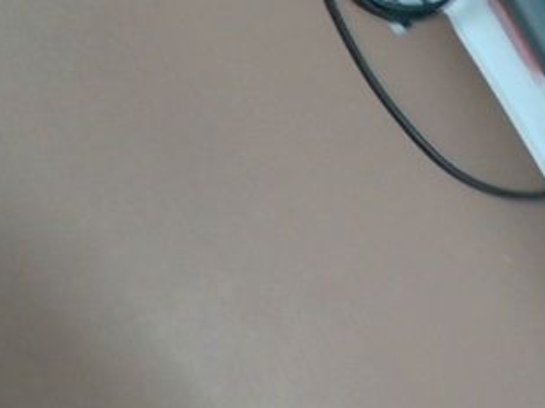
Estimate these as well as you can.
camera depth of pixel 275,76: 467 mm
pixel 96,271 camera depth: 422 mm
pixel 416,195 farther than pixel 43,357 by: 68 mm
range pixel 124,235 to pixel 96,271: 28 mm
